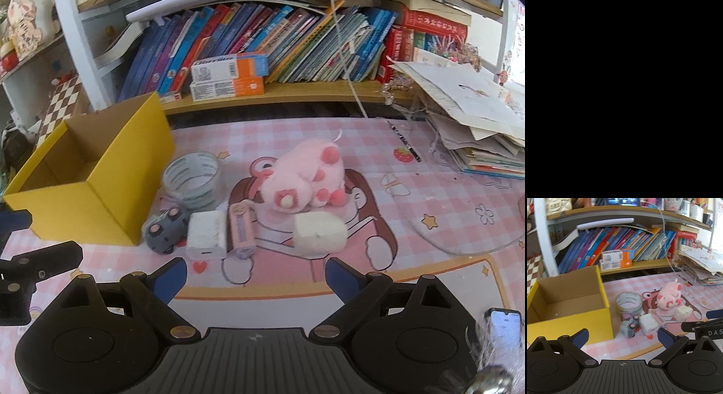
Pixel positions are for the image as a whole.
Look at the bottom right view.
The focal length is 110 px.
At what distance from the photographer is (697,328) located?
0.130 meters

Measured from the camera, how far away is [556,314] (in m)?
0.341

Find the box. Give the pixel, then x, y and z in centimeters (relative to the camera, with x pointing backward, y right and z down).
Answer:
(566, 326), at (-20.1, -11.9, 6.1)

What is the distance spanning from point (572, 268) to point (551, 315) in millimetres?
254

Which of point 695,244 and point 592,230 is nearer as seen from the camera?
point 592,230

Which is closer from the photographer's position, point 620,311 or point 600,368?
point 600,368

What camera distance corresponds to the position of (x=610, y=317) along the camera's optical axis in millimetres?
222

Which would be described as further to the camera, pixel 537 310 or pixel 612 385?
pixel 537 310

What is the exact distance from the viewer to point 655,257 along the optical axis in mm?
618

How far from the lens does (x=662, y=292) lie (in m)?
0.354

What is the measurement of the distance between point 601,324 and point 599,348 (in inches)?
3.18

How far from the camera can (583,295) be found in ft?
1.360

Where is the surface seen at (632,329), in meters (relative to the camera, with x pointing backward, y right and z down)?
(-0.264, 0.019, 0.082)

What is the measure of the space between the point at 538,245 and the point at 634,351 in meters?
0.757

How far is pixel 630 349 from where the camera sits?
0.843ft

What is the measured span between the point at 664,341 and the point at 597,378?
92 mm

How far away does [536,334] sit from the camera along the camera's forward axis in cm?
18.7

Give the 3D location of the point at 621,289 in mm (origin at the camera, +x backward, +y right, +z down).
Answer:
(-453, -14, -26)
